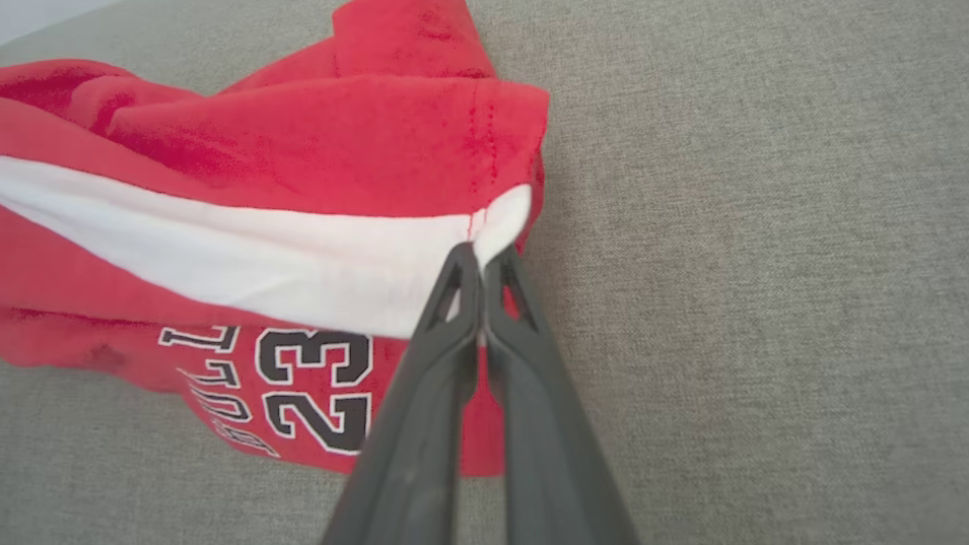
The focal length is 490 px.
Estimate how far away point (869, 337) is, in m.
0.130
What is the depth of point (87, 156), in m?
0.177
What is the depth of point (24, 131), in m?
0.185
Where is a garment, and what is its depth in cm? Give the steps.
Position in the image: (189, 242)
Edges: (216, 94), (298, 460)
Span in the image = sqrt((298 - 216)^2 + (460 - 94)^2) = 375 px
True span ≈ 12.6 cm
Depth = focal length * true span / span in the image = 490 * 12.6 / 375 = 16.5 cm
